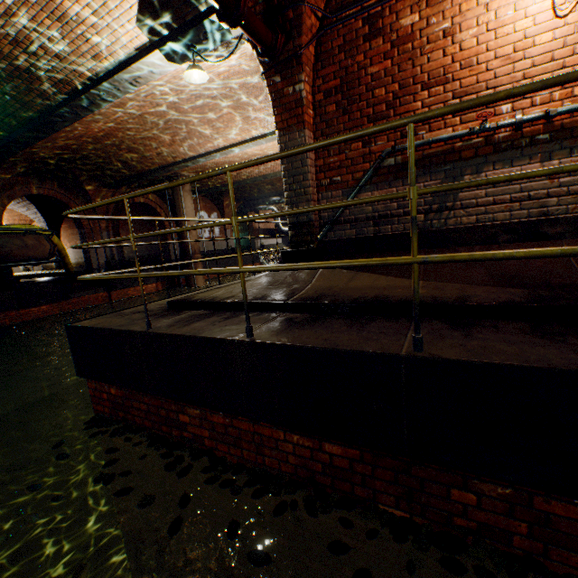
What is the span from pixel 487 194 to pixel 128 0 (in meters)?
5.85

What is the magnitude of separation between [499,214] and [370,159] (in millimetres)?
1630

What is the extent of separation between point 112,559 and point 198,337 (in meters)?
6.37

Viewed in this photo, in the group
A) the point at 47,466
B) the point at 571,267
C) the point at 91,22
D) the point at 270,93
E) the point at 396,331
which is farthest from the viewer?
the point at 47,466

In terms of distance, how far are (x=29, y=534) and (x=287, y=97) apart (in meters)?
10.7

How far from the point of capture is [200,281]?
1598 cm

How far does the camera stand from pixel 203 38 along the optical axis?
4.94 metres

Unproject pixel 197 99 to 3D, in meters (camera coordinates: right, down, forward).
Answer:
(-2.49, -5.14, 7.84)

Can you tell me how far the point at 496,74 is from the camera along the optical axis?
3.02 meters

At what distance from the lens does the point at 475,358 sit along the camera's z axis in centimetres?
158

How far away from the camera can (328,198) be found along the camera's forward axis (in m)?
4.09

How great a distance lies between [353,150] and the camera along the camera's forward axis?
3816 mm

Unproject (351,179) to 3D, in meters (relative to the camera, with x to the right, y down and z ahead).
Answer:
(0.85, -1.48, 3.90)

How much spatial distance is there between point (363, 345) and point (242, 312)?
5.44 feet

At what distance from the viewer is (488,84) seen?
306cm

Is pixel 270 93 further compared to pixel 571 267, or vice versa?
pixel 270 93

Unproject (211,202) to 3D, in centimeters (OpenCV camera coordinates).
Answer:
(-608, -679, 2275)

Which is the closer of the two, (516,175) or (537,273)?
(516,175)

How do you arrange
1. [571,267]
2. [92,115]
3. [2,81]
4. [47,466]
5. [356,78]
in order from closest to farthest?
[571,267]
[356,78]
[2,81]
[92,115]
[47,466]

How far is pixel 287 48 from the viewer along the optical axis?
3.65 meters

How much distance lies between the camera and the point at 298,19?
347 cm

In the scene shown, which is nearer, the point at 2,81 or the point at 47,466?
the point at 2,81

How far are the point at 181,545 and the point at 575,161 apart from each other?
5971 mm
